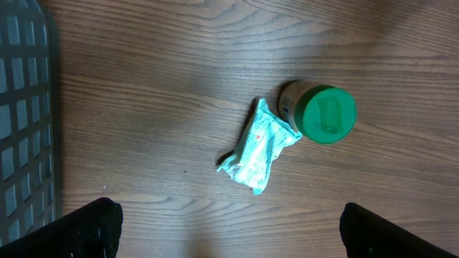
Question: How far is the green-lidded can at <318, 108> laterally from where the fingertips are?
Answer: Right 0.096 meters

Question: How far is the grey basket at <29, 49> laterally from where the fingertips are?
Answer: Left 0.181 meters

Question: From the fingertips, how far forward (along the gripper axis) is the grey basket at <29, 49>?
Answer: Roughly 0.148 meters

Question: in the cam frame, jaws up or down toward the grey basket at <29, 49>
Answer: Up

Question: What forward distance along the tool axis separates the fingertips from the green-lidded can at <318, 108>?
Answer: Roughly 0.168 meters

